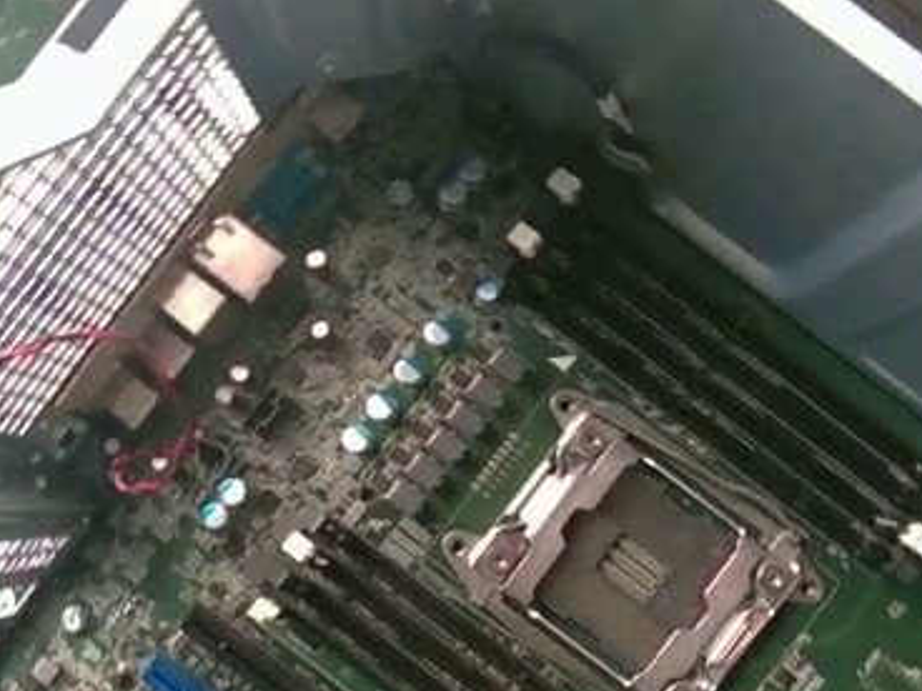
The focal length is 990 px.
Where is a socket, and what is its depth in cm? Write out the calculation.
Pixel: (632, 569)
Edges: (522, 488), (752, 644)
Span in pixels = sqrt((752 - 522)^2 + (644 - 488)^2) = 278 px
True span ≈ 8.6 cm
Distance from the camera = focal length * true span / span in pixels = 990 * 8.6 / 278 = 30.6 cm
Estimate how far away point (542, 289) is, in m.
0.314
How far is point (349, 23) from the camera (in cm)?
23.6
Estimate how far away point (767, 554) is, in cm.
30.5
